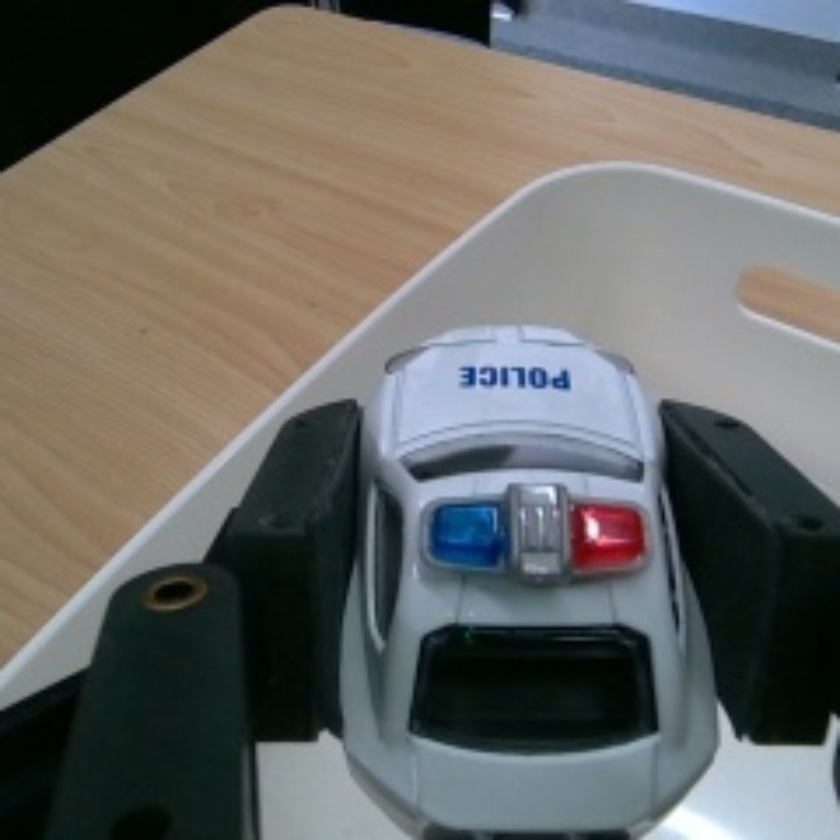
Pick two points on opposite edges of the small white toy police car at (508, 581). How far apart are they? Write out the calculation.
Real span ≈ 3.6 cm
Edges: (351, 581), (687, 581)
Apparent span = 687 − 351 = 336 px
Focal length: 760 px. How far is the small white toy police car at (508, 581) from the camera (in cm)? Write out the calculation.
Distance = focal length × real span / apparent span = 760 × 3.6 / 336 = 8.1 cm
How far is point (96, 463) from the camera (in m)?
0.30
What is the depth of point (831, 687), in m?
0.07
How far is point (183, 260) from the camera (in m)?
0.37
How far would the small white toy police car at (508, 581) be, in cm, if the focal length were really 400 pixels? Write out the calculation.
Distance = focal length × real span / apparent span = 400 × 3.6 / 336 = 4.3 cm
